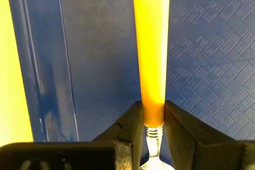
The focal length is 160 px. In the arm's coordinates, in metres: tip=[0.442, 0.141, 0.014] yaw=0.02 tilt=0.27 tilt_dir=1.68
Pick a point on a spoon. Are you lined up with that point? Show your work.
Spoon: at (151, 54)
Spot straight below the gripper: (155, 106)
Gap right in the image ≈ -0.004 m
Gap up in the image ≈ 0.033 m
Image right, in the arm's axes = (cos(yaw), sin(yaw)) = (cos(0.02), sin(0.02)) = (1.000, 0.020)
Image up, in the arm's axes = (-sin(yaw), cos(yaw)) = (-0.020, 1.000)
Move = gap right · image right + gap up · image up = -0.004 · (1.000, 0.020) + 0.033 · (-0.020, 1.000) = (-0.005, 0.033) m
Target = tip + move = (0.442, 0.141) + (-0.005, 0.033) = (0.437, 0.174) m
Length of the move = √((-0.005)² + 0.033²) = 0.033 m
Lined up (within 0.02 m)? 0.033 ≥ 0.02, so no
